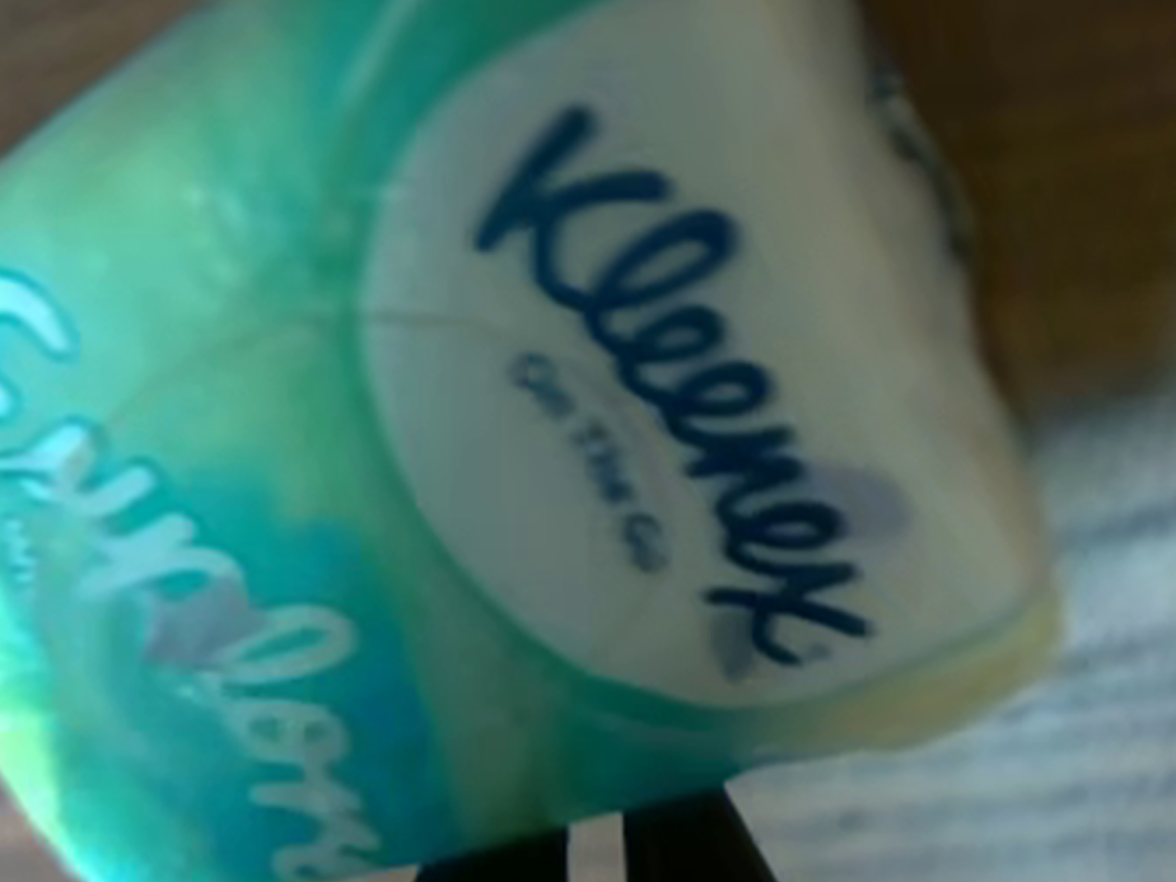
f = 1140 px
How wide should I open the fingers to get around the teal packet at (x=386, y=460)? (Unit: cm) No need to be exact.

Side to side, the width of the teal packet at (x=386, y=460) is about 7cm.

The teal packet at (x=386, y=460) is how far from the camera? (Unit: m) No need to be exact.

Looking through the camera, the teal packet at (x=386, y=460) is about 0.06m away.

